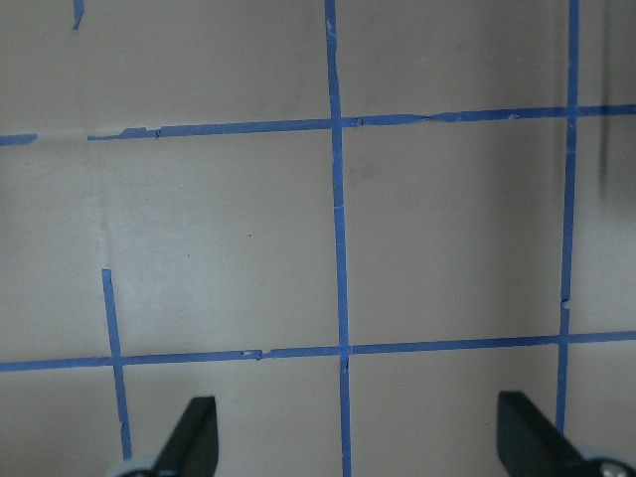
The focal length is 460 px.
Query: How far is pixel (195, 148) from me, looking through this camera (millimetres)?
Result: 463 mm
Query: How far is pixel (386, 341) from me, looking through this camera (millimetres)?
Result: 496 mm
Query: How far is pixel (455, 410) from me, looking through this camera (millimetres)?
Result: 509 mm
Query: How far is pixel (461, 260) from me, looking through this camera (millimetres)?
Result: 483 mm
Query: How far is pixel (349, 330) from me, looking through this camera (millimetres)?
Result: 494 mm
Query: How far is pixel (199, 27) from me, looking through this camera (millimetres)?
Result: 445 mm
